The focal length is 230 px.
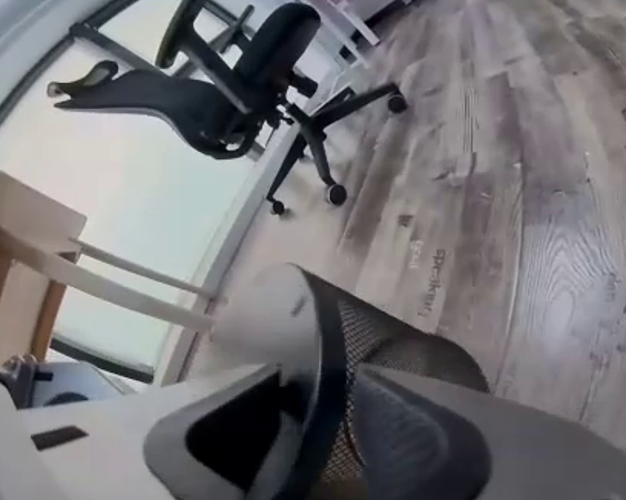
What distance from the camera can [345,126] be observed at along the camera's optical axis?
97.1cm

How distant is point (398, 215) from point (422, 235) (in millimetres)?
92

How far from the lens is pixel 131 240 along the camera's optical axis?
120.3 centimetres

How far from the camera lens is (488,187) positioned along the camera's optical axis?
353 millimetres

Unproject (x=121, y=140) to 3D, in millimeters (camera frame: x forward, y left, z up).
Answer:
(1133, 1178, 682)

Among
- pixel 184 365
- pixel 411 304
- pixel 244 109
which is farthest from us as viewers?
pixel 184 365

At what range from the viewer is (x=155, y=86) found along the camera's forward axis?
0.695 metres

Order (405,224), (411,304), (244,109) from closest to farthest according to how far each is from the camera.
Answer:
1. (411,304)
2. (405,224)
3. (244,109)

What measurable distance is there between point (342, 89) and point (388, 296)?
1.000 m

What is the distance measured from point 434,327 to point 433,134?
0.489 metres

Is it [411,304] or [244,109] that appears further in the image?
[244,109]

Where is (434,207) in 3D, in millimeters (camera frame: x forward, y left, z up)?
(429, -244, 86)

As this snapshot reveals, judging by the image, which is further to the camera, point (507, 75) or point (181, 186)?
point (181, 186)

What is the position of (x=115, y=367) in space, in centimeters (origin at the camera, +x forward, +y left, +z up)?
(104.0, 116.9, -67.9)

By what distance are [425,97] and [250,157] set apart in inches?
52.81

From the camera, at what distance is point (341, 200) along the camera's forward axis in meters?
0.673

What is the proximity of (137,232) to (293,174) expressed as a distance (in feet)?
3.304

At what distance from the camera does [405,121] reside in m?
0.648

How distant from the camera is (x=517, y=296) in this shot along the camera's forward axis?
250 millimetres

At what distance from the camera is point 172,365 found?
1.034 m

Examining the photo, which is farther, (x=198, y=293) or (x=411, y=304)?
(x=198, y=293)

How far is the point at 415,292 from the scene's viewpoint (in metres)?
0.379

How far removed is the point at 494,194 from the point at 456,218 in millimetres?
83
